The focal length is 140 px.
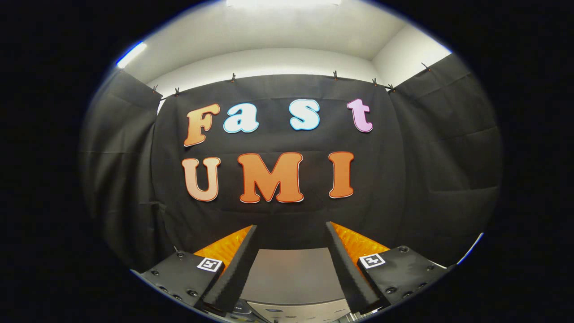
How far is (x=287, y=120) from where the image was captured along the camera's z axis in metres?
0.866

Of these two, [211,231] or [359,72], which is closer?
[211,231]

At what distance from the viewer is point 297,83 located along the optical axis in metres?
0.910

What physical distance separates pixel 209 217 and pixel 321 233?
0.751 m

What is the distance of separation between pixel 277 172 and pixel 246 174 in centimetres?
18.6

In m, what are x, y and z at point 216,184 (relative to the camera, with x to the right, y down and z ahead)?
(-0.467, 0.151, 0.814)

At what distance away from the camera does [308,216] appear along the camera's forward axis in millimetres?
808

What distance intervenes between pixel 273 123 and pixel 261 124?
0.080 metres

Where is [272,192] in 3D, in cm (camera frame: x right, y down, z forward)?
(-10.7, 18.7, 80.6)

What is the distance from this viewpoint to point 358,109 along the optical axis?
0.895 metres

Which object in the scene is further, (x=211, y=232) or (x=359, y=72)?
(x=359, y=72)

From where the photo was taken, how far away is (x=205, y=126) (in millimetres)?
858

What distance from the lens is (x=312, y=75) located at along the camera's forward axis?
927mm

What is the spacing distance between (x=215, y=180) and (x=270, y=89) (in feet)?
2.652

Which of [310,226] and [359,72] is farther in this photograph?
[359,72]

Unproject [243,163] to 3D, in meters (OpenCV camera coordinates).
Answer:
(-0.283, 0.002, 0.821)

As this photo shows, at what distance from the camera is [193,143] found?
84.1 cm

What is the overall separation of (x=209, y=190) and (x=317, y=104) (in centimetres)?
96.7

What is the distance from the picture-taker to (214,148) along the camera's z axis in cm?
84.1

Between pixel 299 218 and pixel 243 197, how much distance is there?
367mm

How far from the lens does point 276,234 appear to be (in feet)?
2.602
